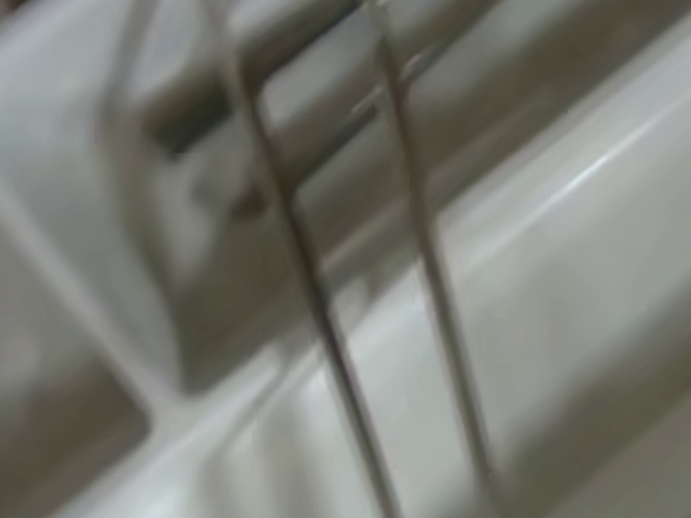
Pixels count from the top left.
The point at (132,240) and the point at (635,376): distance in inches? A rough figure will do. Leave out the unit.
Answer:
6
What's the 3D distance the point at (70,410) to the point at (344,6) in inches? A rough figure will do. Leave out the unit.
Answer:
6
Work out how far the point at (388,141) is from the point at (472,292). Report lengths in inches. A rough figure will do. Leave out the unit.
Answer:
2
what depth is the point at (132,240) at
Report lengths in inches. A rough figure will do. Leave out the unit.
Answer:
10
